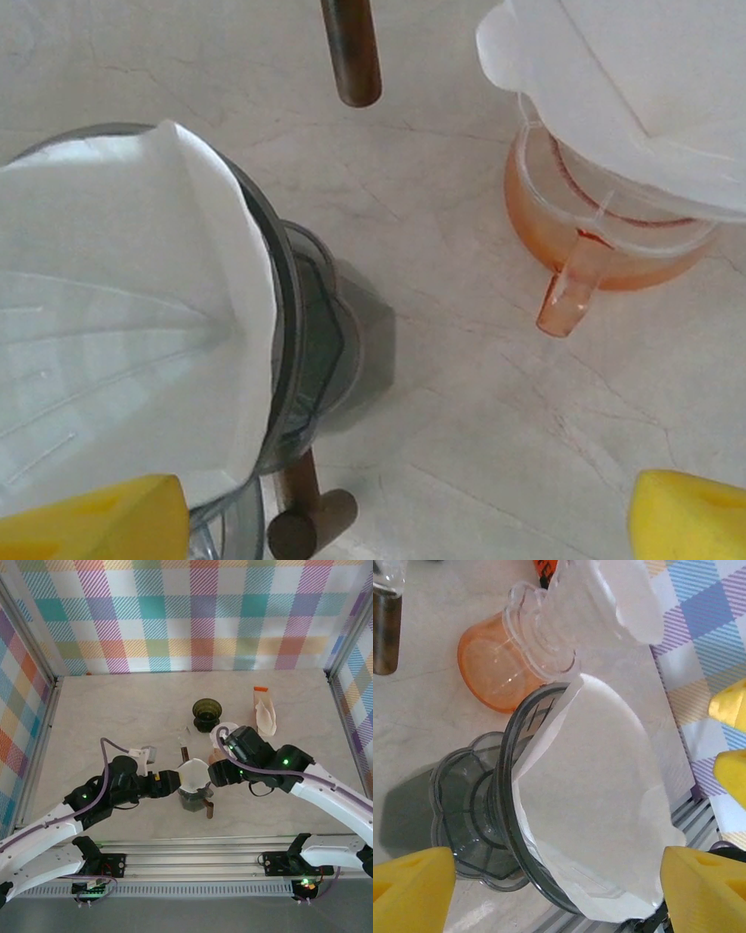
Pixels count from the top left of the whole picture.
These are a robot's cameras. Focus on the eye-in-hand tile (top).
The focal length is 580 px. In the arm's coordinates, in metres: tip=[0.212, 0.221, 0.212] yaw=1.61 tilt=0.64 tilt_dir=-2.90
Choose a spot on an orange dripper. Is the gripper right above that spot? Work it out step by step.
Orange dripper: pixel (603, 233)
Going straight down, the gripper lands at: (462, 420)
Error right in the image ~ 0.055 m
Error up in the image ~ 0.070 m
Image right, in the arm's axes = (cos(yaw), sin(yaw)) = (cos(1.61), sin(1.61)) = (-0.039, 0.999)
Image up, in the arm's axes = (-sin(yaw), cos(yaw)) = (-0.999, -0.039)
Move = error right * image right + error up * image up = 0.055 * (-0.039, 0.999) + 0.070 * (-0.999, -0.039) = (-0.072, 0.052) m
New position = tip + move = (0.212, 0.221) + (-0.072, 0.052) = (0.140, 0.273) m
Distance to move = sqrt((-0.072)**2 + 0.052**2) = 0.089 m
Lined up (within 0.02 m)? 0.089 >= 0.02, so no
